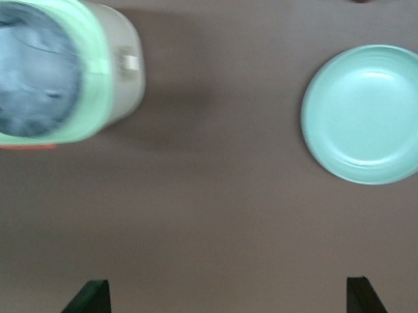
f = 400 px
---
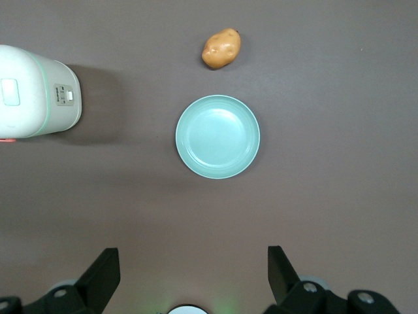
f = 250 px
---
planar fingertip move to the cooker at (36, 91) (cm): left: 30.1, then up: 13.1
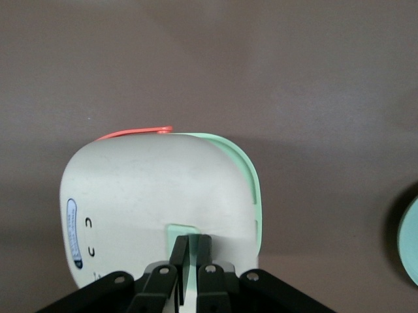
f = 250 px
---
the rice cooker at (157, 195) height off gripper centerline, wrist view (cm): up: 2.6
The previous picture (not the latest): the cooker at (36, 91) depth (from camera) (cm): 43.8
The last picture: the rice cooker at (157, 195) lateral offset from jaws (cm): left: 2.6
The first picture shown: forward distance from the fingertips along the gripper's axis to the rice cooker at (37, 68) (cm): 26.5
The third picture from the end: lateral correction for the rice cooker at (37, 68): left
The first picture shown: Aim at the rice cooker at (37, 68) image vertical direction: up
